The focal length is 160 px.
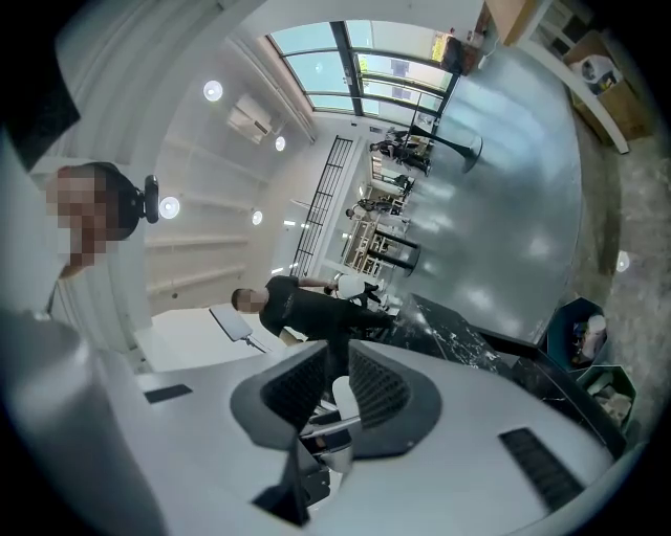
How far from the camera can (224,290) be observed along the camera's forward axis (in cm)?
606.6

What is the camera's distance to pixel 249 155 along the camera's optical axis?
472.3 centimetres

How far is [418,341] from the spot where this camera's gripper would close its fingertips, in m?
0.204

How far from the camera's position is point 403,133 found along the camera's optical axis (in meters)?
3.838

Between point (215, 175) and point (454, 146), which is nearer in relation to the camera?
point (454, 146)

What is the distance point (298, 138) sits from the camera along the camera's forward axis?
574.9 cm

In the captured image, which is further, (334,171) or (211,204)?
(334,171)

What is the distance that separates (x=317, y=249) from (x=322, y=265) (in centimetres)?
68.9

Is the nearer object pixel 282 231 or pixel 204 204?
pixel 204 204

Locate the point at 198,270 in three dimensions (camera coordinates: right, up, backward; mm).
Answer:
(-5240, -259, -4854)

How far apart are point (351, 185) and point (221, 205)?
504.1 cm

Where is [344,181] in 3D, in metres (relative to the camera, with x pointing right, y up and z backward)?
(0.290, 3.250, -5.809)

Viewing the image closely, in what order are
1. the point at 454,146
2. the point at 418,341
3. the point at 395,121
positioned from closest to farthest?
the point at 418,341, the point at 454,146, the point at 395,121

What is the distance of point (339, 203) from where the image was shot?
19.744ft

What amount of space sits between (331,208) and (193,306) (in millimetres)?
6710

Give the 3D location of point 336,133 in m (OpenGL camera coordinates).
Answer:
(-0.043, 5.313, -5.346)

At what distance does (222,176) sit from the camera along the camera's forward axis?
170.45 inches

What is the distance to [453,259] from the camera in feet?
4.058

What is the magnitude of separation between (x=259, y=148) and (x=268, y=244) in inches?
158.27

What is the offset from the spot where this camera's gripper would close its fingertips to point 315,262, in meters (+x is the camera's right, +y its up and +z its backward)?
(-0.914, 0.120, -6.442)

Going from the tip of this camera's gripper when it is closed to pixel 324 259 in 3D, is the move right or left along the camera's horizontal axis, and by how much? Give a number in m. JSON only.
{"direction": "left", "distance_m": 0.512}

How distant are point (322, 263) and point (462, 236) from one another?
5.571m

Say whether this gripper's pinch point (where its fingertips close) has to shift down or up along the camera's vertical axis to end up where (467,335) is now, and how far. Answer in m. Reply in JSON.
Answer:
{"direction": "down", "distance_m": 0.081}

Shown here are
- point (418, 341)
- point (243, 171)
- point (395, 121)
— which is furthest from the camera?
point (243, 171)

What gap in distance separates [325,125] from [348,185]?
2.642m

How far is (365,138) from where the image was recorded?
513.8 centimetres

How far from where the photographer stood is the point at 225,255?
590.7cm
